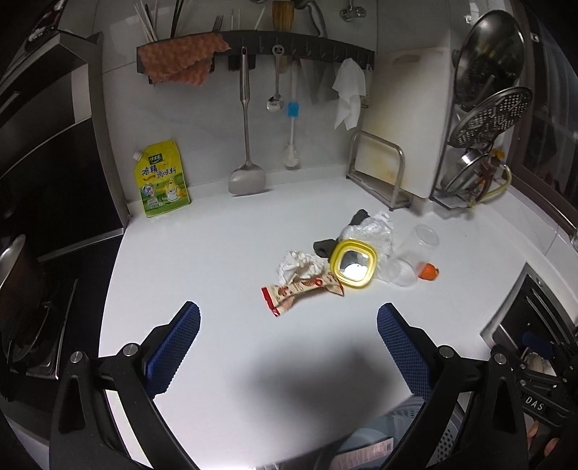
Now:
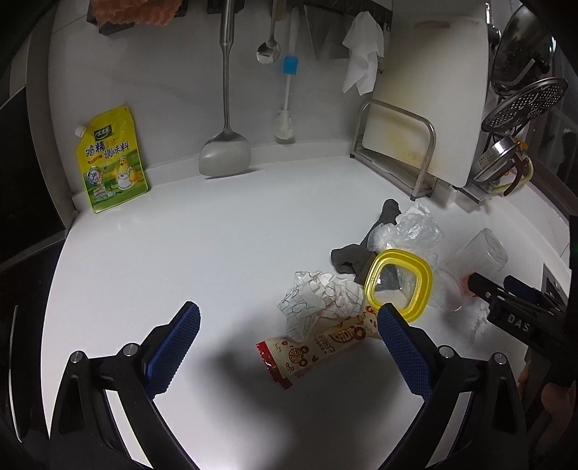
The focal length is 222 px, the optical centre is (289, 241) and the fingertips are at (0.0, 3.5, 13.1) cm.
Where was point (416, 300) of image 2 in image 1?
[368, 274]
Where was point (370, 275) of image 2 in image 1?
[335, 257]
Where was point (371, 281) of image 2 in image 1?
[337, 261]
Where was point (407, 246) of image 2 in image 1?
[363, 238]
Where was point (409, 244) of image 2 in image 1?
[364, 237]
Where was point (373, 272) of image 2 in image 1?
[338, 255]
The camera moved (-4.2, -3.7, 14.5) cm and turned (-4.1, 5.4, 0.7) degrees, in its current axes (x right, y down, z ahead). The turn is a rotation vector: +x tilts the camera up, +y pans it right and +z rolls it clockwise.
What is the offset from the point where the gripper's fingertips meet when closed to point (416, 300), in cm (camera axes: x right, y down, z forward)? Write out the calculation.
In image 1: (368, 274)
Lens distortion: too large to triangulate
Depth by eye ≈ 20.3 cm
Right of the camera ≈ 13.6 cm
Down from the camera ≈ 6.3 cm
Offset = (right, down, depth) − fingertips = (13.6, 6.3, 20.3) − (0.0, 3.5, 13.1) = (13.6, 2.8, 7.2) cm
Between the fingers? no
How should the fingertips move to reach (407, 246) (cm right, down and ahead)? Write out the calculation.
In image 1: (363, 238)
Lens distortion: too large to triangulate
Depth by eye ≈ 22.3 cm
Right of the camera ≈ 13.3 cm
Down from the camera ≈ 0.5 cm
Offset = (right, down, depth) − fingertips = (13.3, 0.5, 22.3) − (0.0, 3.5, 13.1) = (13.3, -3.0, 9.2) cm
Between the fingers? no
